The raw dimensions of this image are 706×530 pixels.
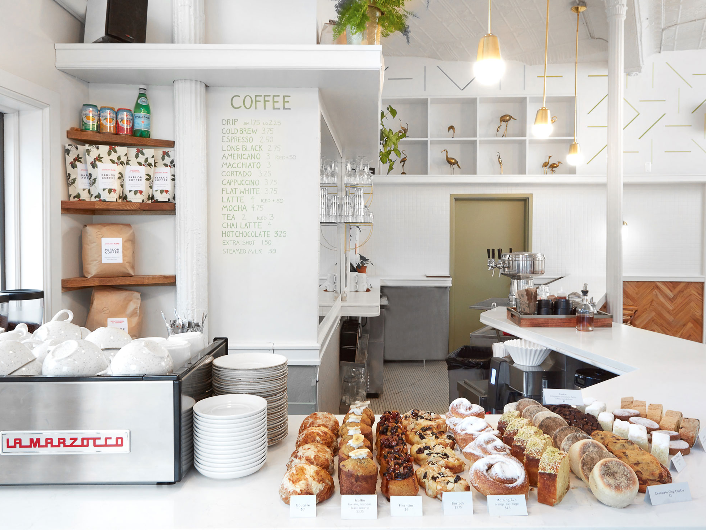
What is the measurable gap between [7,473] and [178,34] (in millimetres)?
2174

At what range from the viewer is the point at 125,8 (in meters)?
2.36

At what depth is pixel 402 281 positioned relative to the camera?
20.0 feet

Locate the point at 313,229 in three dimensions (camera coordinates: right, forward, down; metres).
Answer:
(-0.22, 2.64, -0.20)

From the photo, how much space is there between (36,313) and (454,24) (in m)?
5.12

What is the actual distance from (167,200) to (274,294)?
78 cm

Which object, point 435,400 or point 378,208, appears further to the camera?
point 378,208

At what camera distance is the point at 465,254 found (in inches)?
263

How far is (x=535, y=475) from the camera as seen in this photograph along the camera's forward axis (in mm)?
1019

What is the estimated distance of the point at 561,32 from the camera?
5522 millimetres

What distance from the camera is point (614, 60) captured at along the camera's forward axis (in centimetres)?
392

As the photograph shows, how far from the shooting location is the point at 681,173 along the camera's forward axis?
6.47 metres

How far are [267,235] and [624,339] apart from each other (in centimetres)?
209

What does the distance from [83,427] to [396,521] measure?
0.68m

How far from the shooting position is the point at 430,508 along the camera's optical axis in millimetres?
964

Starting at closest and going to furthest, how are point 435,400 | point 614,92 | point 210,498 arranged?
point 210,498
point 614,92
point 435,400

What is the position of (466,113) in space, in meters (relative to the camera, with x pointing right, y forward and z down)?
(1.53, 6.57, -2.05)

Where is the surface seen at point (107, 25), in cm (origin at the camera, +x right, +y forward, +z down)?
(-119, 231, -116)

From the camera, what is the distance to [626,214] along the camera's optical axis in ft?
21.8

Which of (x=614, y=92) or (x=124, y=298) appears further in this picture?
(x=614, y=92)

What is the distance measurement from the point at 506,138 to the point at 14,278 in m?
5.73

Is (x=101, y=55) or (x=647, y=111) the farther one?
(x=647, y=111)

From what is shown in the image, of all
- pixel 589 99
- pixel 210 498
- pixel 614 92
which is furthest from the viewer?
pixel 589 99
